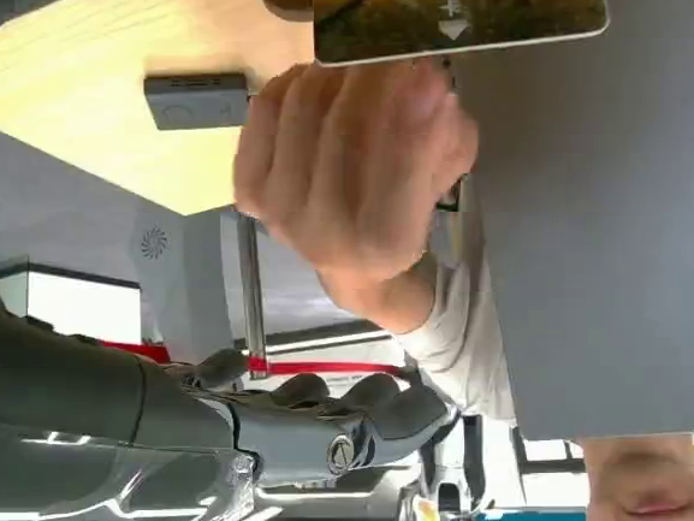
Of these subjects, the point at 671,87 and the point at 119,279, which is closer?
the point at 671,87

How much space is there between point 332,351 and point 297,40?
17.926ft

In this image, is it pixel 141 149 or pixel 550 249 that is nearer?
pixel 550 249

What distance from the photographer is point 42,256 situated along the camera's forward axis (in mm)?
2899

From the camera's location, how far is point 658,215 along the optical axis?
0.288m

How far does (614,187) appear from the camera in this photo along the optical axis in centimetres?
29.4

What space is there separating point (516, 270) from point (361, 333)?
543.7 centimetres

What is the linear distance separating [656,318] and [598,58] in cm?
14.5

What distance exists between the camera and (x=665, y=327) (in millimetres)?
287

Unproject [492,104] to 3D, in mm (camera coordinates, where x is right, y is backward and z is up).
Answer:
(85, -311, 92)

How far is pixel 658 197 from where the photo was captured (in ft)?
0.946

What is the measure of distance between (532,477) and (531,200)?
5.892m

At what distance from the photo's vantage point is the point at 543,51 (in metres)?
0.304

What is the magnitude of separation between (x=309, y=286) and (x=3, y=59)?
13.848ft

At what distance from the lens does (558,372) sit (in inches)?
11.79

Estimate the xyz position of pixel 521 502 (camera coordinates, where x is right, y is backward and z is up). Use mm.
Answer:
(1759, -5421, -2457)

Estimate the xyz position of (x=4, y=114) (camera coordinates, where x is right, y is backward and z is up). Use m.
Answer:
(-0.249, -0.357, 0.106)

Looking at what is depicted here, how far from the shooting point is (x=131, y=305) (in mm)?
3684

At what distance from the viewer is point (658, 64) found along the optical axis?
0.289 m

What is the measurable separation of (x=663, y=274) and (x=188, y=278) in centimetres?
123.2

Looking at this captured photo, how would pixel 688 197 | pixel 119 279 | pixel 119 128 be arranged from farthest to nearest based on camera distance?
pixel 119 279 > pixel 119 128 > pixel 688 197

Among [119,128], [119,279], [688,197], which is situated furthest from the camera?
[119,279]

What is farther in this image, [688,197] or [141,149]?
[141,149]
